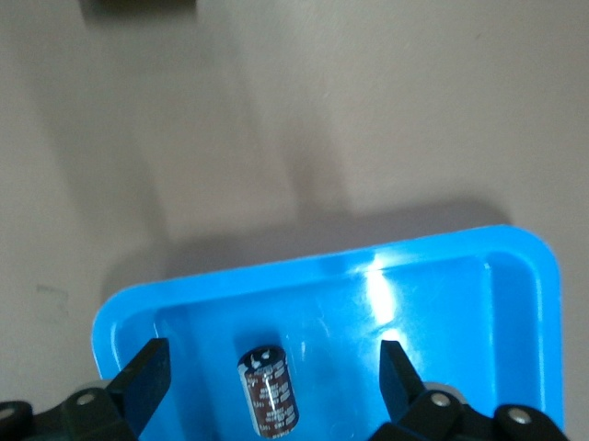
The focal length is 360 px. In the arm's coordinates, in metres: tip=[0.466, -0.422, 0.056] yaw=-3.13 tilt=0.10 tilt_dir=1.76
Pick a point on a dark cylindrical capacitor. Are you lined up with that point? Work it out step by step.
Dark cylindrical capacitor: at (270, 390)
Spot straight below the gripper: (279, 303)
Gap right in the image ≈ -0.006 m
Gap up in the image ≈ -0.042 m
Image right, in the arm's axes = (cos(yaw), sin(yaw)) = (cos(-3.13), sin(-3.13)) = (-1.000, -0.012)
Image up, in the arm's axes = (-sin(yaw), cos(yaw)) = (0.012, -1.000)
Move = gap right * image right + gap up * image up = -0.006 * (-1.000, -0.012) + (-0.042) * (0.012, -1.000) = (0.005, 0.042) m
Goal = tip + move = (0.466, -0.422) + (0.005, 0.042) = (0.471, -0.380) m
Distance to move = sqrt(0.005^2 + 0.042^2) = 0.042 m
Lined up (within 0.02 m)? 0.042 >= 0.02, so no
